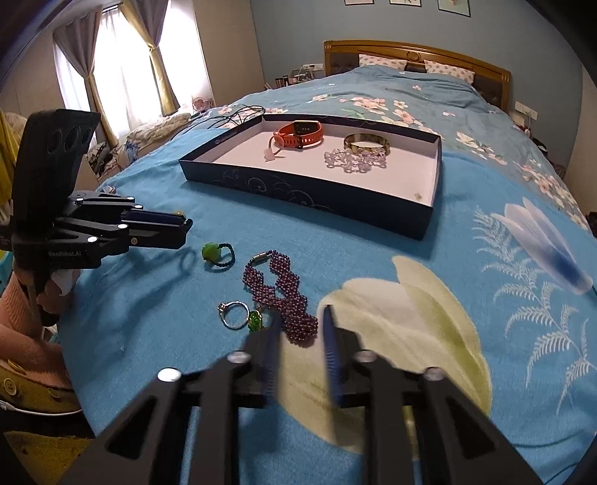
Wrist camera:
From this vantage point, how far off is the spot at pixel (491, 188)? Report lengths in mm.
192 millimetres.
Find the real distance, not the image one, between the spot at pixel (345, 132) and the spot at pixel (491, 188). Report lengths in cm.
21.7 centimetres.
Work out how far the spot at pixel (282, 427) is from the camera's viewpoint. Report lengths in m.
0.091 metres.
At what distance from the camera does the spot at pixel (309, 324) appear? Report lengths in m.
0.125 metres.
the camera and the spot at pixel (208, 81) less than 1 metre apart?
No.
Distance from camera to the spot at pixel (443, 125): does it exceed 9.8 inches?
Yes.
